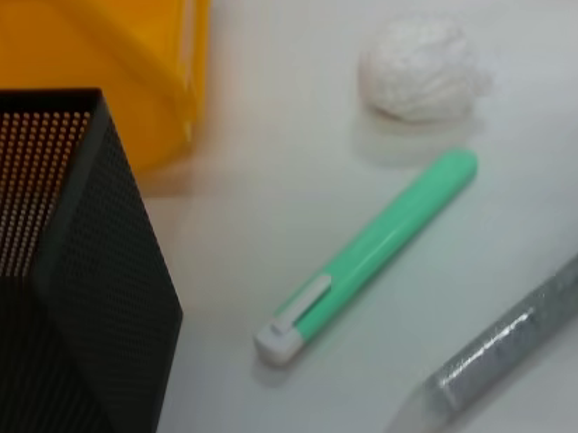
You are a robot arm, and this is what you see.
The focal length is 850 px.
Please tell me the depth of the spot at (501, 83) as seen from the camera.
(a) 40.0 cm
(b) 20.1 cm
a
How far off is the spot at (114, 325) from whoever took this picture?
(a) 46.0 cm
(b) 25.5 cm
b
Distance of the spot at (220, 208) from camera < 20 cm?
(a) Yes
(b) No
b
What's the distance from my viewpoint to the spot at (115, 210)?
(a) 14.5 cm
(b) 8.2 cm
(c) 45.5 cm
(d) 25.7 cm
d
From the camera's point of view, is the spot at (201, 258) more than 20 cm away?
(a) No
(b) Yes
b
